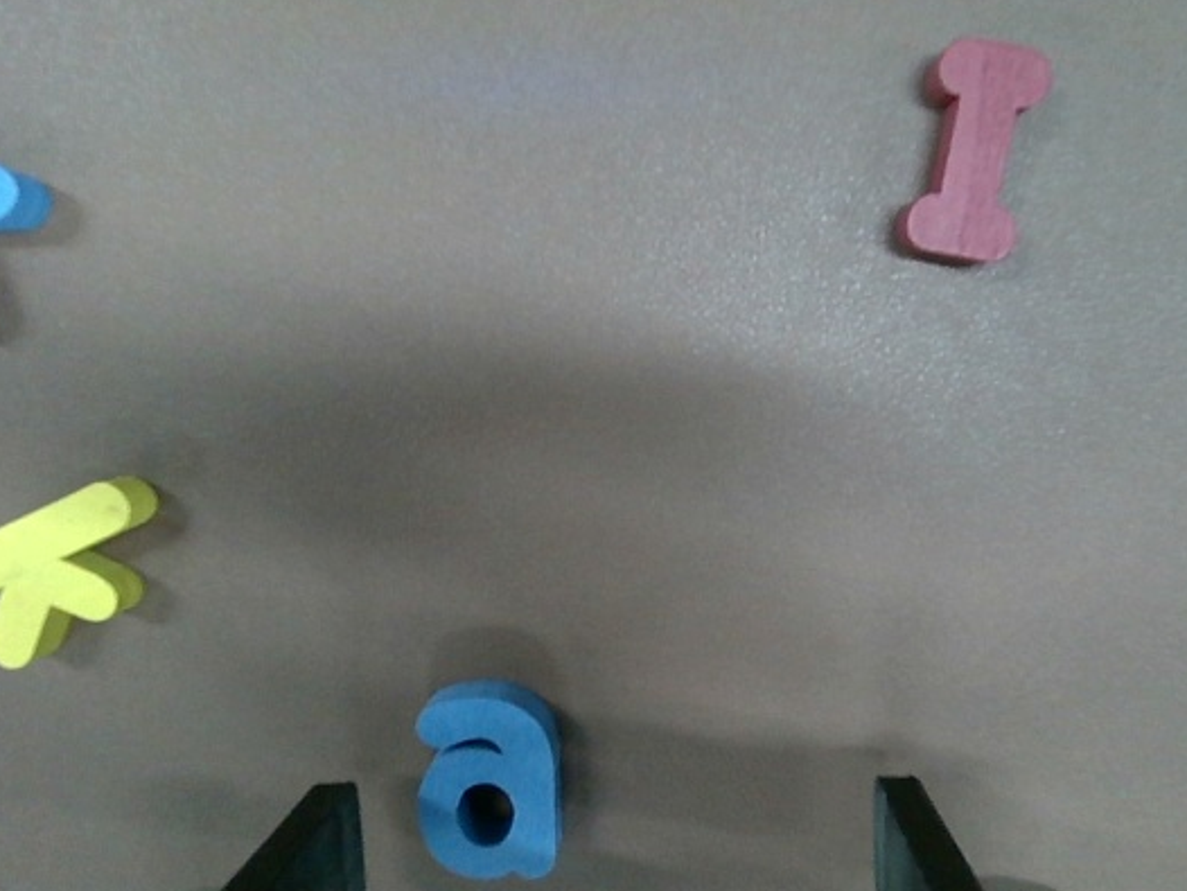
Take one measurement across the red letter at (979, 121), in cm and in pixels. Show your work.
Real size ≈ 3.3 cm
Edge pixels: (951, 262), (996, 41)
Size in the image = √((996 - 951)² + (262 - 41)²) = 226 px
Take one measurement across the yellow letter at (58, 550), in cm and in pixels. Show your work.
Real size ≈ 2.0 cm
Edge pixels: (39, 511), (94, 622)
Size in the image = √((94 - 39)² + (622 - 511)²) = 124 px
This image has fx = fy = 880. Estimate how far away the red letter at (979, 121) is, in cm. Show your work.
Depth = focal length · real size / size in the image = 880 · 3.3 / 226 = 12.8 cm
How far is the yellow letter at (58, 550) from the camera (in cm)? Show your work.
Depth = focal length · real size / size in the image = 880 · 2.0 / 124 = 14.2 cm
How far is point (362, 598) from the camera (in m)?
0.150
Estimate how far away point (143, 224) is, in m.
0.140
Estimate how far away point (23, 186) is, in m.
0.134
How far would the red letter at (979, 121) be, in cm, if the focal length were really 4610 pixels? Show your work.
Depth = focal length · real size / size in the image = 4610 · 3.3 / 226 = 67.3 cm
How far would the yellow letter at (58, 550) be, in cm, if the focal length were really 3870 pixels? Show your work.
Depth = focal length · real size / size in the image = 3870 · 2.0 / 124 = 62.4 cm
